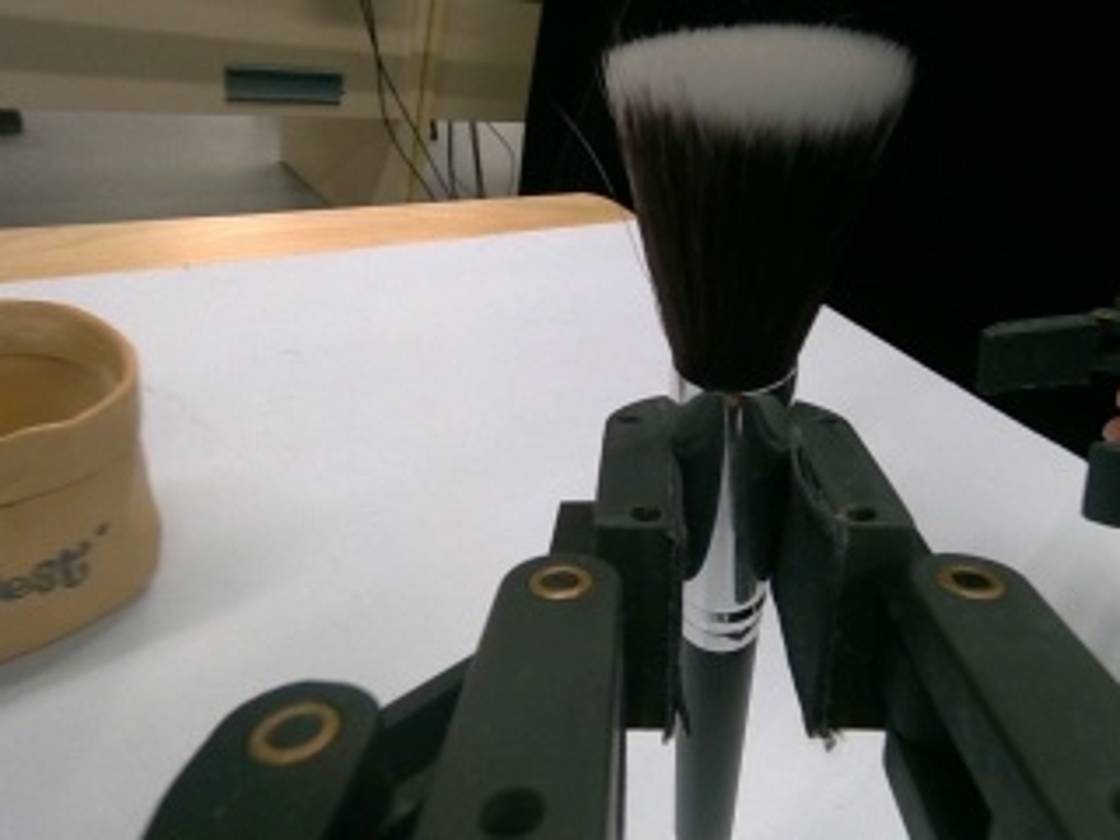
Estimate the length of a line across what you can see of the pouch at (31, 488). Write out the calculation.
Physical size ~ 9.8 cm
Edges: (31, 302), (31, 652)
Size in the image = 652 - 302 = 350 px
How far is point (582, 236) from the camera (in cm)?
56.9
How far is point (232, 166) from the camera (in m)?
1.90
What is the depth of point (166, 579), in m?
0.24
